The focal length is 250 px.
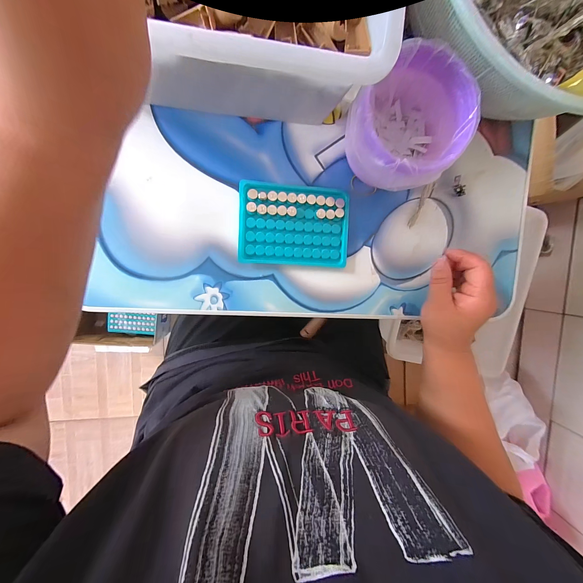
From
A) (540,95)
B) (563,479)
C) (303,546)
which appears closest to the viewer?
(303,546)

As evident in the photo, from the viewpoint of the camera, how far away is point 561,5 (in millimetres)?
222

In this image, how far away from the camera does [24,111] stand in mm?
98

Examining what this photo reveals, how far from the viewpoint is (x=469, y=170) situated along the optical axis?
1.078 ft

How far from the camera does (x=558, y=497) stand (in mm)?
866

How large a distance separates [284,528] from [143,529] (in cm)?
8.1

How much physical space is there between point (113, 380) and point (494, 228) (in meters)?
1.038

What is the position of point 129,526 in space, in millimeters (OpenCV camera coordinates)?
(-91, 133, 139)

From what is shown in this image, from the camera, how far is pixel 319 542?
0.155m

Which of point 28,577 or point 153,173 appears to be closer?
point 28,577

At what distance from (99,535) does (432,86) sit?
43.4cm

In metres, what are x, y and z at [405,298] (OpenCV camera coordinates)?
(0.154, 0.010, 0.332)

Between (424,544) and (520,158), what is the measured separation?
1.477 feet

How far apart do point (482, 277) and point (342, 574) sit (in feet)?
0.897

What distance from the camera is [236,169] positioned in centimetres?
28.7

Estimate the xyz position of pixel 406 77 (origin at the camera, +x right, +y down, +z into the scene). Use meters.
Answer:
(0.113, -0.211, 0.242)

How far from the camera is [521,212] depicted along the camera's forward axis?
1.133ft

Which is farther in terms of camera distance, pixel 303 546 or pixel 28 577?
pixel 303 546

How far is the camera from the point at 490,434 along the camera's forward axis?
10.98 inches

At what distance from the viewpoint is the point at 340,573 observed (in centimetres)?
14.5

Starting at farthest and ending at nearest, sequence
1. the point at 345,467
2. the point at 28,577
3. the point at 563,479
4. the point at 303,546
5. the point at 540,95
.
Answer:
the point at 563,479 → the point at 540,95 → the point at 345,467 → the point at 303,546 → the point at 28,577

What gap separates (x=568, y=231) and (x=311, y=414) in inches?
44.54

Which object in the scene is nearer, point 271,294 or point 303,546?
point 303,546
